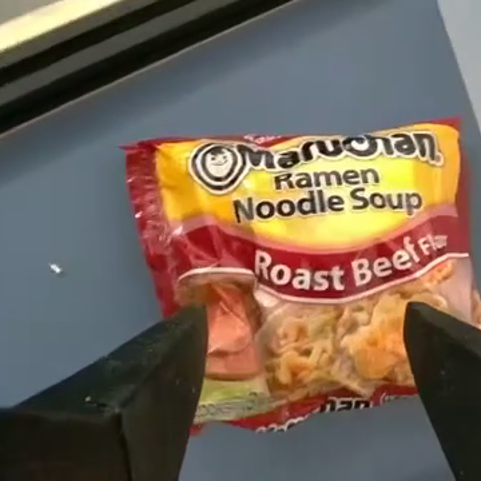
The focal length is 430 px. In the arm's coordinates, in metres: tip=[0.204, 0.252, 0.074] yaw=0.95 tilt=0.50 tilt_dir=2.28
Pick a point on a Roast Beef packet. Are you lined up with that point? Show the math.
Roast Beef packet: at (305, 269)
Spot straight below the gripper: (286, 316)
Offset right in the picture ≈ 0.006 m
Offset up in the picture ≈ 0.015 m
Picture right, in the arm's axes = (cos(yaw), sin(yaw)) = (cos(0.95), sin(0.95)) = (0.582, 0.813)
Picture up, in the arm's axes = (-sin(yaw), cos(yaw)) = (-0.813, 0.582)
Move = offset right · picture right + offset up · picture up = 0.006 · (0.582, 0.813) + 0.015 · (-0.813, 0.582) = (-0.009, 0.014) m
Goal = tip + move = (0.204, 0.252) + (-0.009, 0.014) = (0.195, 0.266) m
Length of the move = √((-0.009)² + 0.014²) = 0.017 m
Lined up (within 0.02 m)? 0.017 < 0.02, so yes
